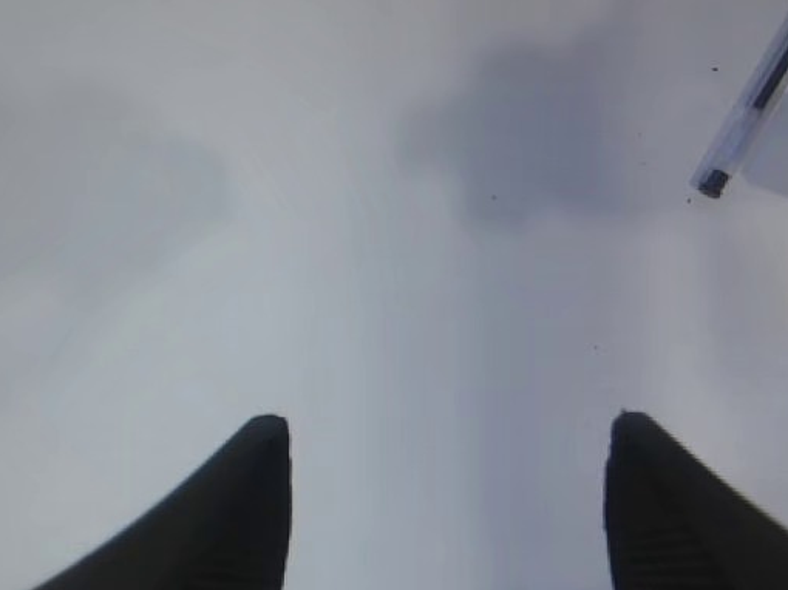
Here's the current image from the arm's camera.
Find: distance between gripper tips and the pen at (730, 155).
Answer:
about 21.9 cm
